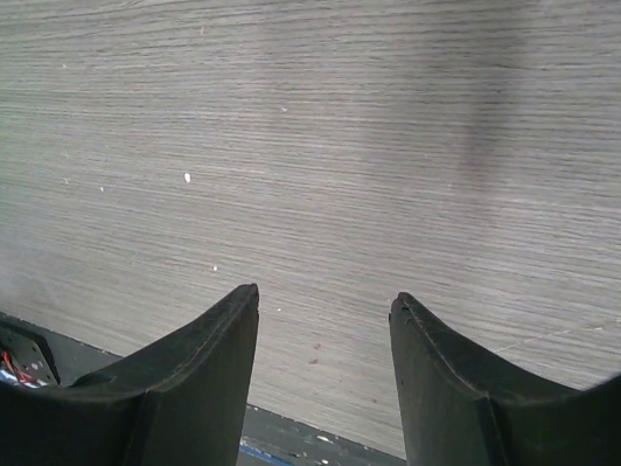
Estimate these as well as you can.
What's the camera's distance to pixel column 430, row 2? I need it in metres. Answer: 0.166 m.
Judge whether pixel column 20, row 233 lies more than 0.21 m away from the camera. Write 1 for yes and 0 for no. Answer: 1
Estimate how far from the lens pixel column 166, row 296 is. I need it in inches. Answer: 13.2 in.
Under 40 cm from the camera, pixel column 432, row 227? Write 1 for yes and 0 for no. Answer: 1
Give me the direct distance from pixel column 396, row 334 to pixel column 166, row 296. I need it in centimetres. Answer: 24.3 cm.
